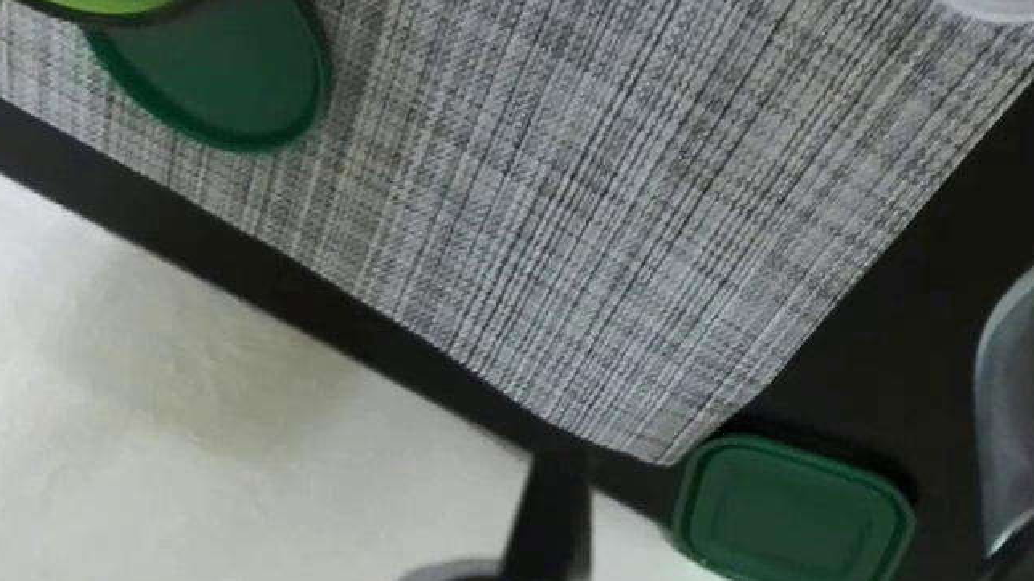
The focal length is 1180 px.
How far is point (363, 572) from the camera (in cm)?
42.7
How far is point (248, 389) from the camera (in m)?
0.45
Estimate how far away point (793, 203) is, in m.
0.36
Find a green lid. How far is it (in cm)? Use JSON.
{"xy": [792, 524], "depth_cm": 45.6}
